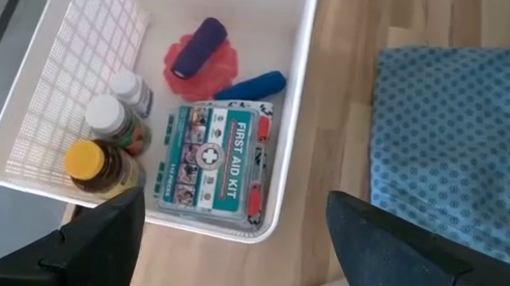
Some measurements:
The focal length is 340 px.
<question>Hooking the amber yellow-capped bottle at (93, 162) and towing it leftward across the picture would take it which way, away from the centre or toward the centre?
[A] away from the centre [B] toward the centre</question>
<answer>A</answer>
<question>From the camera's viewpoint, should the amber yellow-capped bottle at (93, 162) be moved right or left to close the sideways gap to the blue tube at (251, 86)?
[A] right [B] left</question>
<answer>A</answer>
